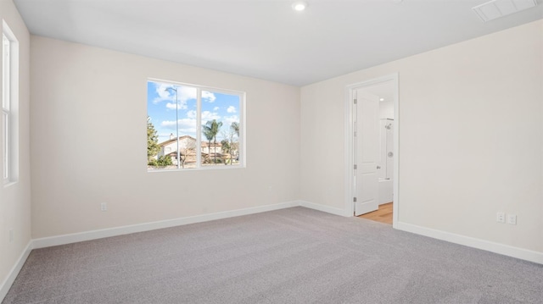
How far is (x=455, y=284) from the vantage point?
238 centimetres

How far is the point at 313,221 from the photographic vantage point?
4508 millimetres

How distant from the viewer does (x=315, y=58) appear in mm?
3998

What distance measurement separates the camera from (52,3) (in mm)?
2543

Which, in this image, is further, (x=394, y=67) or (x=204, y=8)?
(x=394, y=67)

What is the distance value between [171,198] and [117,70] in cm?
197

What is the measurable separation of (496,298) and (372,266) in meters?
0.97

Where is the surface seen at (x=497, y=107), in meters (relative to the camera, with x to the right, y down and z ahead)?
(2.58, -0.51, 3.12)

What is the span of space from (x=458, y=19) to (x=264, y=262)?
127 inches

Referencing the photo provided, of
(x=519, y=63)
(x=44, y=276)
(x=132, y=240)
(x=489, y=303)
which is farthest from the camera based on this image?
(x=132, y=240)

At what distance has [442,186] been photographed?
3.58 meters

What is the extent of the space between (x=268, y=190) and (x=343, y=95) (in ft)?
7.47

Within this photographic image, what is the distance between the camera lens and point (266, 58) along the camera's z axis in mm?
4016

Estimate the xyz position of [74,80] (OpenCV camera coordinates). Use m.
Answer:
(-2.48, -0.91, 3.42)

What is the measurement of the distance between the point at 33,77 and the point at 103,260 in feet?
7.46

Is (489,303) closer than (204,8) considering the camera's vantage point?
Yes

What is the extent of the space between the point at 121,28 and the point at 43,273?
261 cm

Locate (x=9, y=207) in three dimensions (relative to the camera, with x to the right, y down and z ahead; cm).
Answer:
(-229, 48, 238)

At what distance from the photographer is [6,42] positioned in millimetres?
2561

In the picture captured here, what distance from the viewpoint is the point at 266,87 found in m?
5.30

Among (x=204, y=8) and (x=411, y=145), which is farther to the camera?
(x=411, y=145)

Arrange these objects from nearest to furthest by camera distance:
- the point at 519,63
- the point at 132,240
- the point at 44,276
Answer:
the point at 44,276 < the point at 519,63 < the point at 132,240

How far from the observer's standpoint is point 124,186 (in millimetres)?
3777
